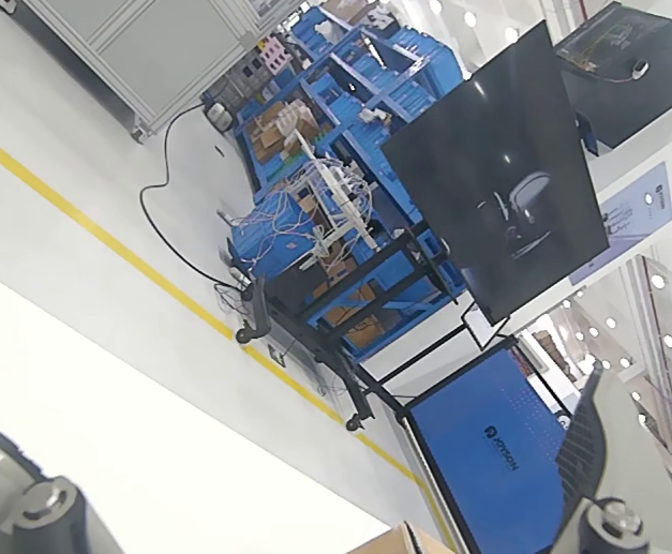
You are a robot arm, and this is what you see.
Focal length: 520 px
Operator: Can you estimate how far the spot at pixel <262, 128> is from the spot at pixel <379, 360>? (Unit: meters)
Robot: 2.48 m
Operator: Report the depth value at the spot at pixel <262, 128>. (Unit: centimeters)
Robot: 490 cm
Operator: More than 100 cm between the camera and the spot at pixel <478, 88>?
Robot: yep
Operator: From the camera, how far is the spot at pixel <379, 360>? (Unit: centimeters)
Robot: 373 cm
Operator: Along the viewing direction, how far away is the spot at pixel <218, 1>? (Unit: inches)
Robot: 114 in
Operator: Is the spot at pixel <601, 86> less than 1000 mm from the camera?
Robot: nope
